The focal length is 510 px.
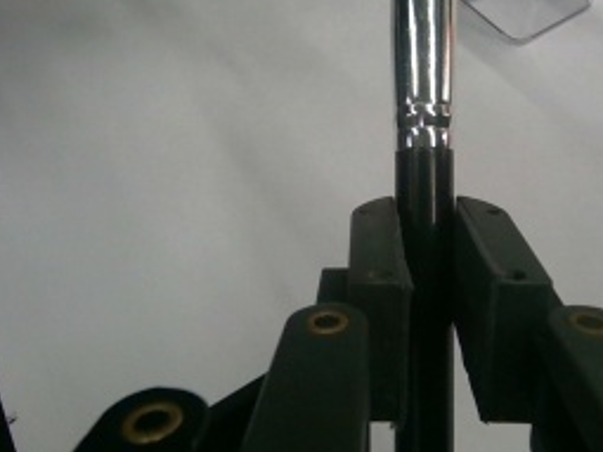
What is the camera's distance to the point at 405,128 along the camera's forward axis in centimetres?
9.3

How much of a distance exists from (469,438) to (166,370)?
11.3 centimetres

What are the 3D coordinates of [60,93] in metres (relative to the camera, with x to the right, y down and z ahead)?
(-0.123, -0.069, 0.285)

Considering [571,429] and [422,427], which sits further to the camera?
[422,427]

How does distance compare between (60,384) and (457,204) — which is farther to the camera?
(60,384)

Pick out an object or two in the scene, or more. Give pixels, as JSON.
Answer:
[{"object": "black handle", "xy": [422, 292]}]

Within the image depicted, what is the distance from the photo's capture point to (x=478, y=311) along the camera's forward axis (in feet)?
0.25

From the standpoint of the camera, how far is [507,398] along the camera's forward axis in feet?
0.24

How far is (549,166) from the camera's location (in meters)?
0.22

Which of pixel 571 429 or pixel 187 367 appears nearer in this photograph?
pixel 571 429

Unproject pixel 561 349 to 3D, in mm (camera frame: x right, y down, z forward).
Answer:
(34, 16, 62)

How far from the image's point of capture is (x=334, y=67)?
0.27m

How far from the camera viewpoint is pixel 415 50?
0.09m

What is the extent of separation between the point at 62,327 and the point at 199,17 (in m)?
0.18

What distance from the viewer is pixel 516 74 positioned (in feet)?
0.80

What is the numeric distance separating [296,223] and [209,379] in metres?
0.07

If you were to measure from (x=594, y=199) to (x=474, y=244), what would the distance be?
0.515ft

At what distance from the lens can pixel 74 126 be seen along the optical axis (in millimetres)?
271
